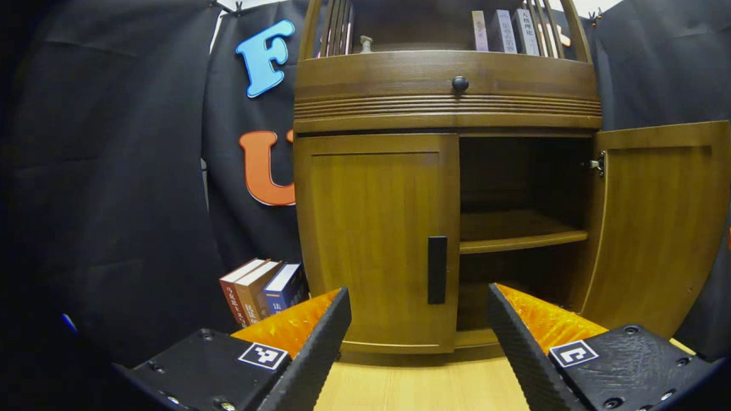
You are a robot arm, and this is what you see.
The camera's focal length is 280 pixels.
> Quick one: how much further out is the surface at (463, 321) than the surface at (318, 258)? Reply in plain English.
I'd say 13.3 cm.
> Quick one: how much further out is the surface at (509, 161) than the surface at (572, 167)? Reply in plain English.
I'd say 27.4 cm.
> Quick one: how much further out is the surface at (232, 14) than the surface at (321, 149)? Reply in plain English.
I'd say 39.1 cm.
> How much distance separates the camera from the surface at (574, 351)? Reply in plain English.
Around 6.0 cm.
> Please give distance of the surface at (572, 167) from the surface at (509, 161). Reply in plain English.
About 28.2 cm apart.
